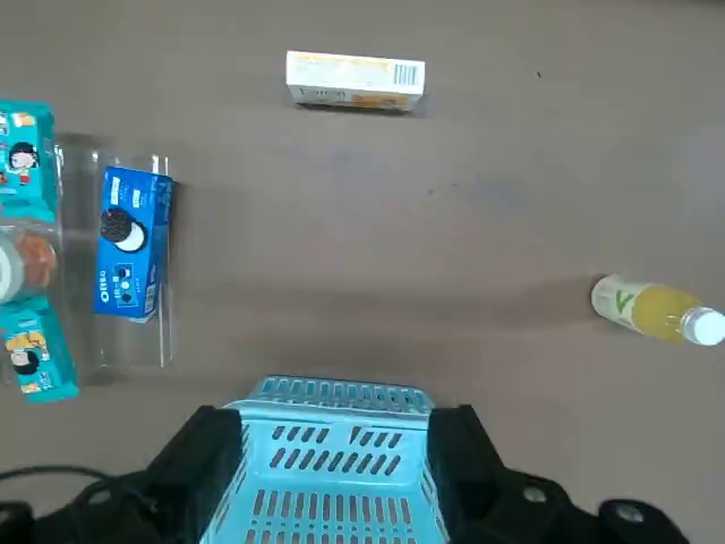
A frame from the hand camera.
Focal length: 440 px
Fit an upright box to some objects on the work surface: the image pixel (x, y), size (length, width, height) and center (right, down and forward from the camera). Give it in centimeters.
white small box: [313, 78], [15.4, 4.3, 9.6], [-1.0, -22.7, 53.8] cm

